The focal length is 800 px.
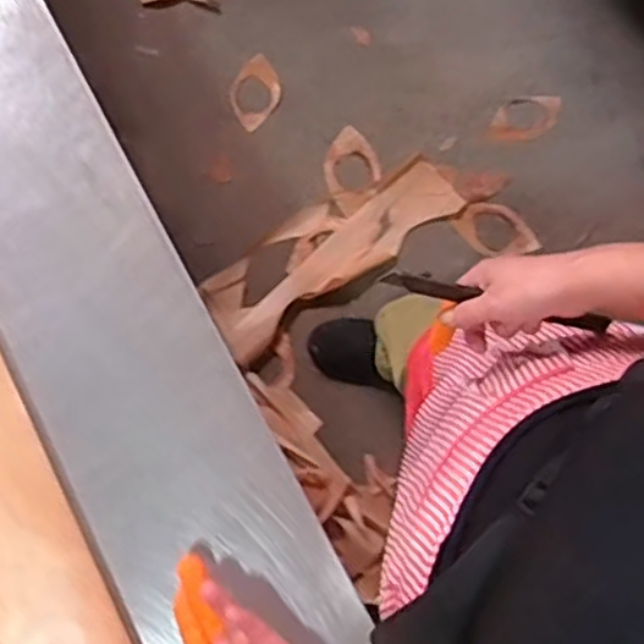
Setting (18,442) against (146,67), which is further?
(146,67)

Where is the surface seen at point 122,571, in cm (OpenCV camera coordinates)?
(-14.6, 17.8, 63.7)

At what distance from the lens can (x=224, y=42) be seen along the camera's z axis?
5.067 ft

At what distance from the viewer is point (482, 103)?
151.1 centimetres

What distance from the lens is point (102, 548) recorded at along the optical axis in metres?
0.637

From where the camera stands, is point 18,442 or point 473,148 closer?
point 18,442

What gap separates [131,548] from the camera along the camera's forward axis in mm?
640

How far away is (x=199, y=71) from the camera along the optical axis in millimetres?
1523

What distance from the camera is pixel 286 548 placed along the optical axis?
0.653 metres

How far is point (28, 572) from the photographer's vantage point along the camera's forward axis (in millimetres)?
604

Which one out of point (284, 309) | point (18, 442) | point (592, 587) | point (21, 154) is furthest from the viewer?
point (284, 309)

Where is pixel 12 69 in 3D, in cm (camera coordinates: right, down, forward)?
(-28.7, -23.5, 72.3)

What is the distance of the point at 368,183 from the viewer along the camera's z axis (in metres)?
1.484

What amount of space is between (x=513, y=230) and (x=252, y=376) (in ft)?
1.762

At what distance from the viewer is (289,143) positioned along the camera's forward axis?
4.989ft

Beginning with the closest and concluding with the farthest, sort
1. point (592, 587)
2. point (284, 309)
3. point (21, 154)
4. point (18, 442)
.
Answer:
1. point (592, 587)
2. point (18, 442)
3. point (21, 154)
4. point (284, 309)

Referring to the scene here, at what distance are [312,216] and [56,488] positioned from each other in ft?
3.030

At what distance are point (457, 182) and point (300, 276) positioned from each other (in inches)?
13.71

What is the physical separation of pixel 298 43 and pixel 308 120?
17.2 cm

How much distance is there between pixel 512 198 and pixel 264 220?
1.542 feet

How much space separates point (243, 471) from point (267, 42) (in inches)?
44.03

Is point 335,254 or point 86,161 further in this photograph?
point 335,254

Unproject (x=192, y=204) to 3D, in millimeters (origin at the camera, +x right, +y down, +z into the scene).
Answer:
(-245, -226, 1508)
